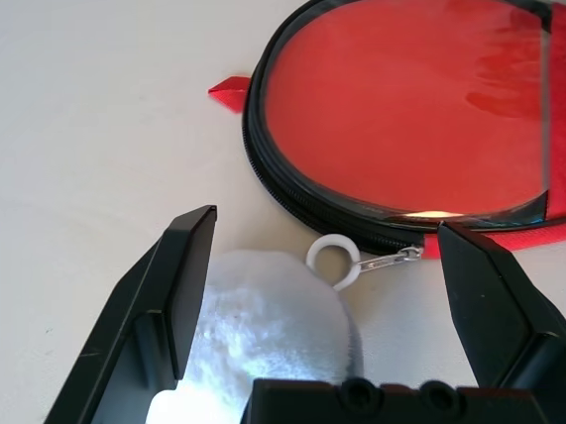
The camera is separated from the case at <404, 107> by 21 centimeters.
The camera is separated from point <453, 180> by 19 centimeters.
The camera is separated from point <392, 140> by 21 centimeters.
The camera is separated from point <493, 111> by 20 centimeters.
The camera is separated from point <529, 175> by 18 centimeters.
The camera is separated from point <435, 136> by 20 centimeters.
